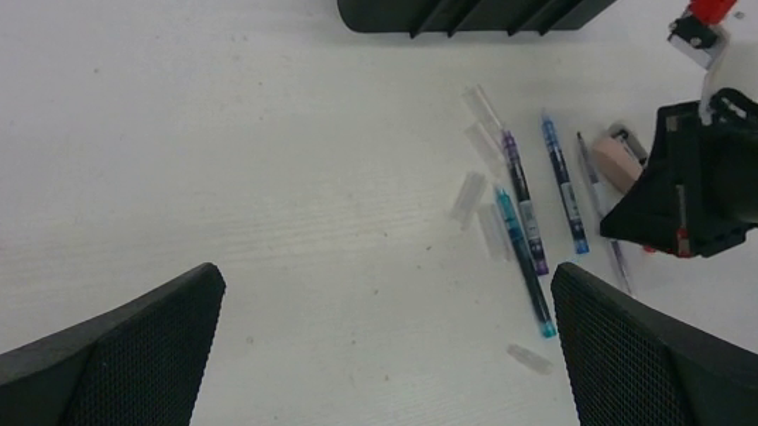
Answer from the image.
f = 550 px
From the hand's current position, the pen at (504, 202) is to the right.
The remaining forward travel before the fingers are even with the pen at (504, 202) is 20.0 cm.
